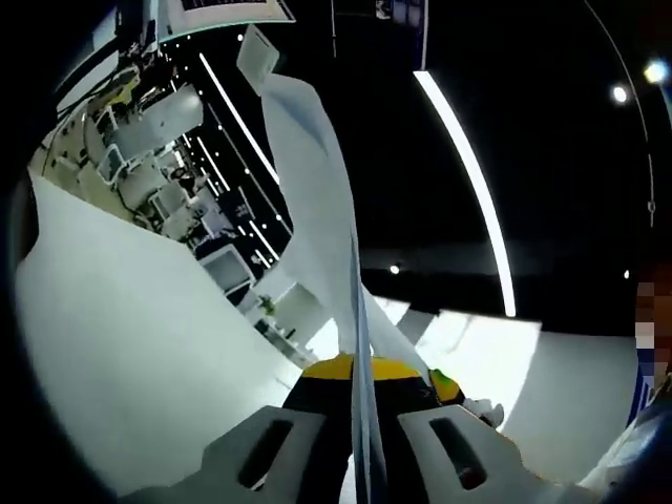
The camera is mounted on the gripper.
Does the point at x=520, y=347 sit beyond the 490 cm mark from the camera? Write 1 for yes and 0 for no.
0

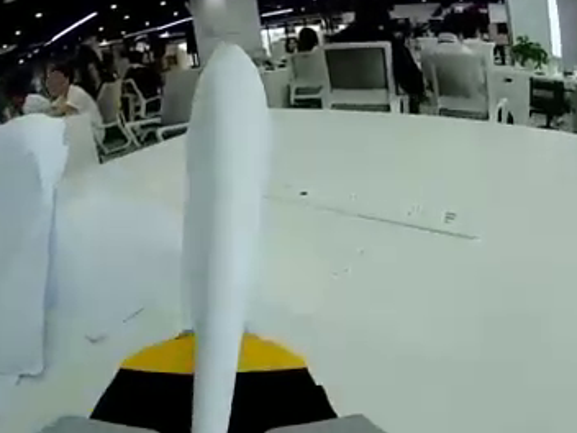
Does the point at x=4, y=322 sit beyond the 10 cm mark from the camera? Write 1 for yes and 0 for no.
1

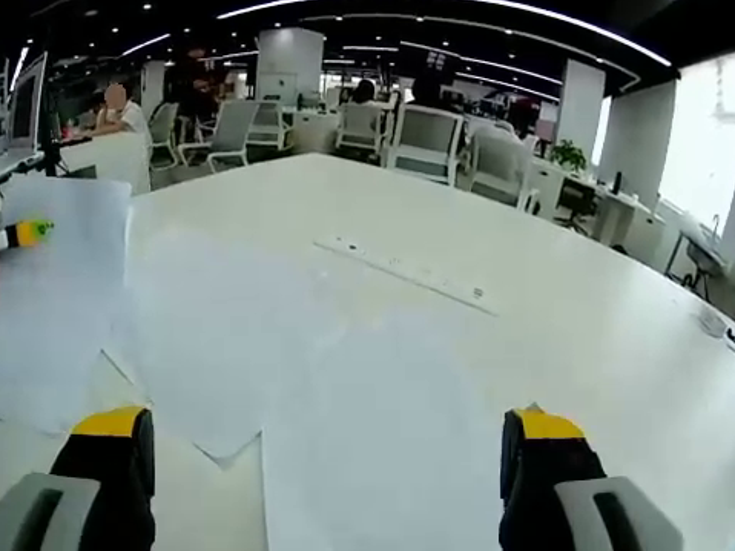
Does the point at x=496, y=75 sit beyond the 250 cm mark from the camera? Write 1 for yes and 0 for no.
1

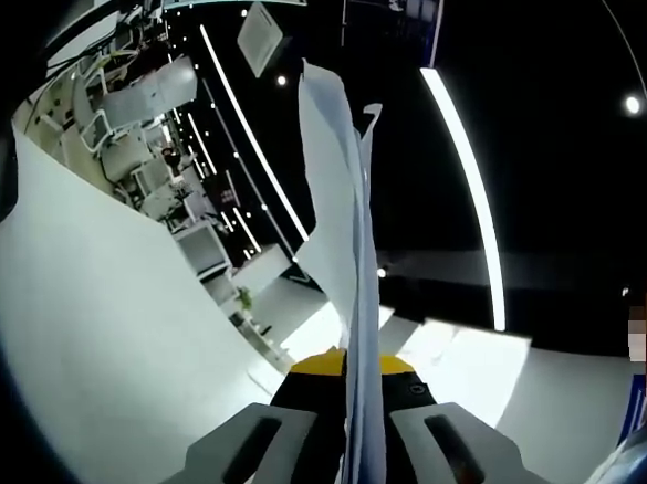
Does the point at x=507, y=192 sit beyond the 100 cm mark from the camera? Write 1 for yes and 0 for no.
1

